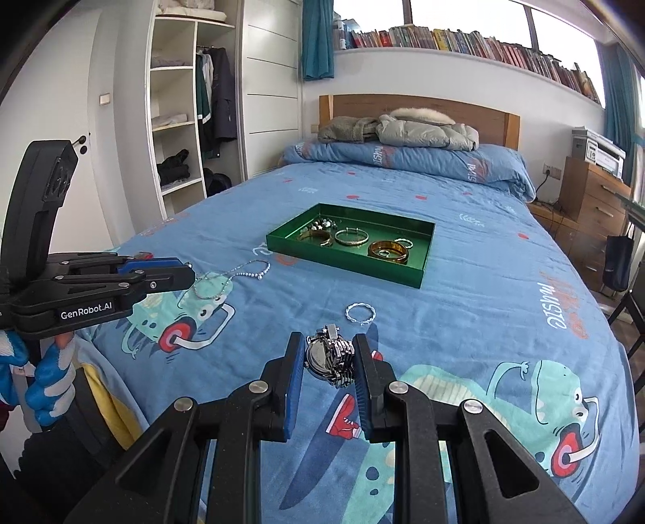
Can you tell me which is farther away, the spot at pixel column 143, row 280 or the spot at pixel column 319, row 109?
(a) the spot at pixel column 319, row 109 (b) the spot at pixel column 143, row 280
a
distance camera the spot at pixel column 510, row 335
(a) 152 mm (b) 274 mm (c) 84 mm (d) 47 mm
b
Between the spot at pixel column 183, row 222 and the spot at pixel column 366, row 140, how far is it?
(a) 1140 mm (b) 529 mm
a
Which is farther out, the spot at pixel column 310, row 129 or the spot at pixel column 366, row 140?
(a) the spot at pixel column 310, row 129 (b) the spot at pixel column 366, row 140
a
Next: the spot at pixel column 353, row 473 or the spot at pixel column 183, row 222, which is closer to the camera?
(a) the spot at pixel column 353, row 473 (b) the spot at pixel column 183, row 222
a
